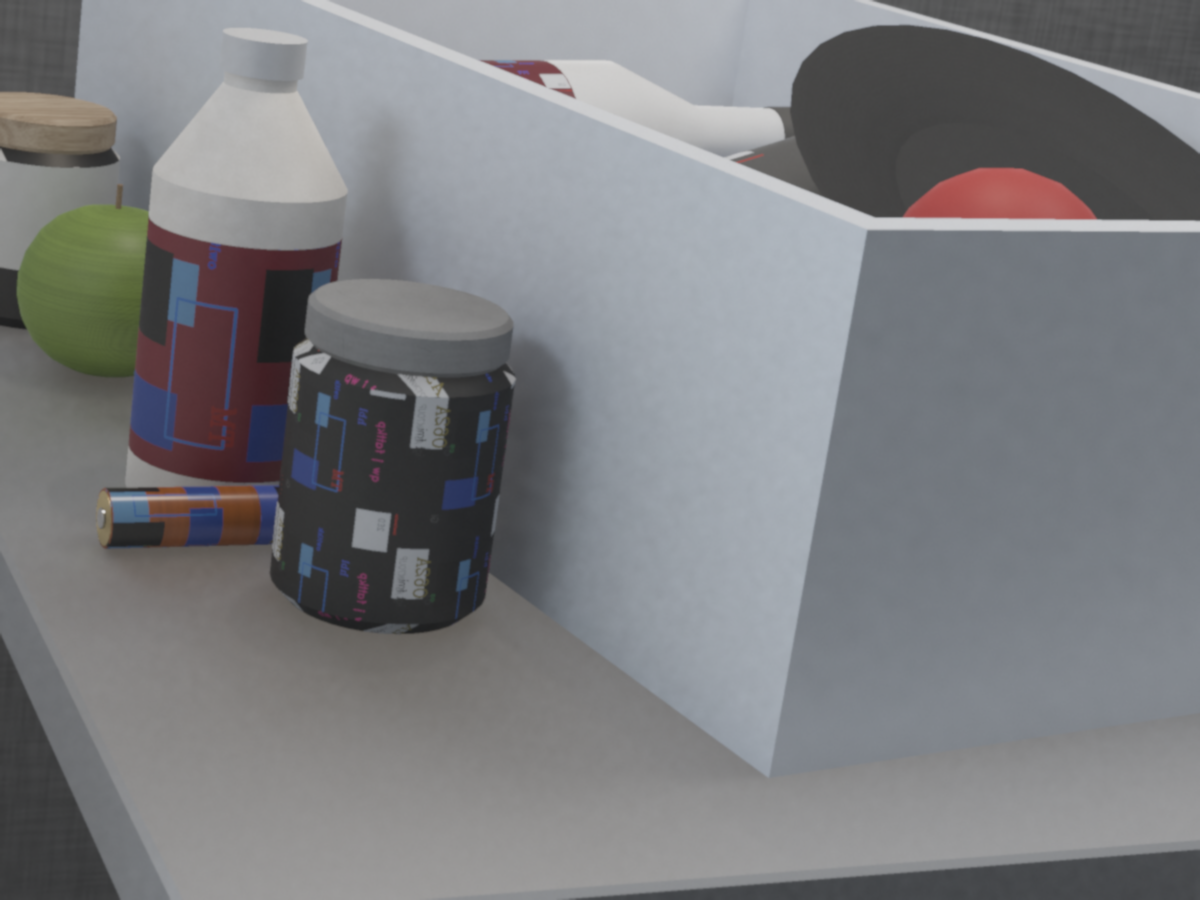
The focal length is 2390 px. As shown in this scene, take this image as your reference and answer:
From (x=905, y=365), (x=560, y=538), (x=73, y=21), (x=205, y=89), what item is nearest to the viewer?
(x=905, y=365)

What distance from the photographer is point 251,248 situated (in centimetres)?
83.5

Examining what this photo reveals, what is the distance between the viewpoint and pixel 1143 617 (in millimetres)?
789

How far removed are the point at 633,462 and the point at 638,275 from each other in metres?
0.060

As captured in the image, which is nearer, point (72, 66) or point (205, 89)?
point (205, 89)

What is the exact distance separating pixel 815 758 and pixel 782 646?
0.134ft

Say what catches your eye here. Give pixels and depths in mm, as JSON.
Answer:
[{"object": "battery", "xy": [186, 516], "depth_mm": 823}, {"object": "jar", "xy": [393, 455], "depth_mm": 760}]

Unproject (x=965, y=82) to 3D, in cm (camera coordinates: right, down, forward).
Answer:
(15.4, -15.5, 101.0)

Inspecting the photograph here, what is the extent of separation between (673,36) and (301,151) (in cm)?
52.0

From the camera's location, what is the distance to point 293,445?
0.778 metres

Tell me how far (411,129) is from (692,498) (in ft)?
0.713

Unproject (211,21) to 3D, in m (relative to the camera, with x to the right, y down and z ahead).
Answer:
(-0.167, -0.185, 1.029)

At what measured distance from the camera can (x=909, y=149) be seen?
962mm

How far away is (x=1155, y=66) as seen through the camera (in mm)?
1707

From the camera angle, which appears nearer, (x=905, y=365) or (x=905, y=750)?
(x=905, y=365)

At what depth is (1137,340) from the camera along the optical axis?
0.744 m

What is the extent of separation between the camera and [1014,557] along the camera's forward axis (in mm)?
746

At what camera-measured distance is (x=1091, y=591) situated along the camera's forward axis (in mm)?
771
